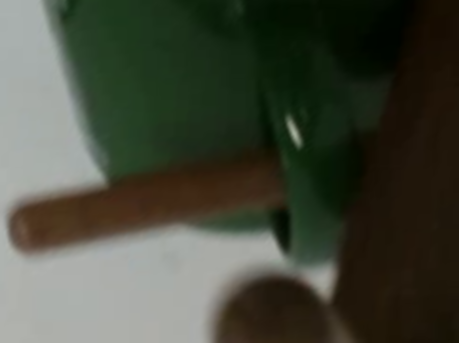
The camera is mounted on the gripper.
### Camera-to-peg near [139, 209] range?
Approximately 183 millimetres.

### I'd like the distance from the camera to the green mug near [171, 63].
Approximately 195 millimetres.

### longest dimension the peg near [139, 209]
Approximately 44 millimetres.

